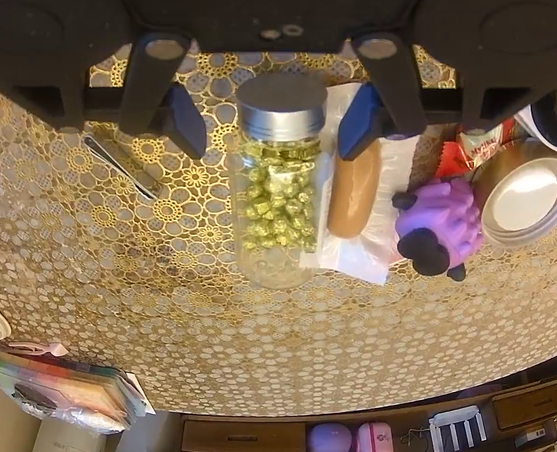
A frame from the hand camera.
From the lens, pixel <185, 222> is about 234 mm away.
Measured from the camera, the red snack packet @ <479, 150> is 176 mm away.
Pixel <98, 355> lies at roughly 363 mm from the camera.
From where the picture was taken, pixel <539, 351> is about 376 mm away.
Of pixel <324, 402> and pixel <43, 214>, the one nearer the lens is pixel <43, 214>.
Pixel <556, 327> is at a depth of 339 mm.
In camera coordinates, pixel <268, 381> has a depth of 386 mm.
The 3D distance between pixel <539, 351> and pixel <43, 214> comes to 579 mm.
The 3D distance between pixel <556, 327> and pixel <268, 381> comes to 367 mm.
